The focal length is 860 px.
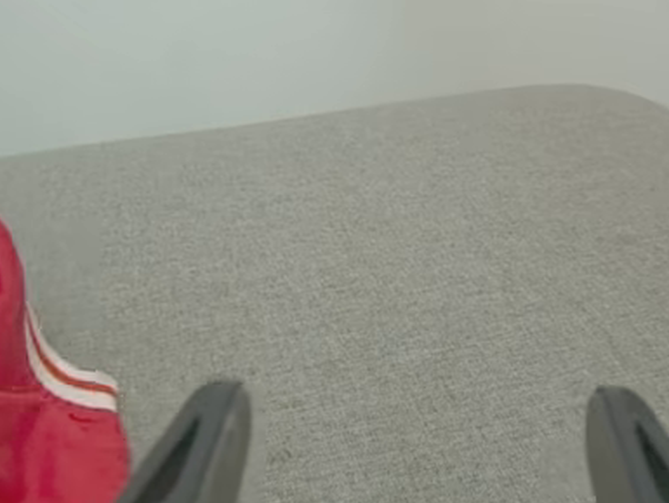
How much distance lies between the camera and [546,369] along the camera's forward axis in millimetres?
268

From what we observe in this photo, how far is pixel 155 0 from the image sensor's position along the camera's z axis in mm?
630

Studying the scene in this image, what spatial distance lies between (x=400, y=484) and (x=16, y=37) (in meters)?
0.505

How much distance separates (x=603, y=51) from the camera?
729 millimetres

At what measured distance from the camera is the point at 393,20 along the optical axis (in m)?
0.672

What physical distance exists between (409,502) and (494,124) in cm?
28.8

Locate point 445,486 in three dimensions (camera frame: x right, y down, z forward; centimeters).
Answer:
(3.0, 6.5, 23.0)

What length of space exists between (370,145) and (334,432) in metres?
0.224

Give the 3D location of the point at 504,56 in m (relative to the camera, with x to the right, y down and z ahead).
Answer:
(0.141, -0.162, 0.709)

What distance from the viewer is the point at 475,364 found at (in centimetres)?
27.3

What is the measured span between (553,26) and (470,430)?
0.537m

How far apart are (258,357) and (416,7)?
46.1 centimetres

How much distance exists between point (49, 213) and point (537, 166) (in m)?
0.224

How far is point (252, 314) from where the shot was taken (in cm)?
30.2

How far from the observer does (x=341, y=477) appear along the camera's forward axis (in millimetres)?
235

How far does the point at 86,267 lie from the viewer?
33.6cm

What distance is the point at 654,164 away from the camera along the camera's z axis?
41.6 centimetres

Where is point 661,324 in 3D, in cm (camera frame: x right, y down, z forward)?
(11.4, 2.6, 28.9)
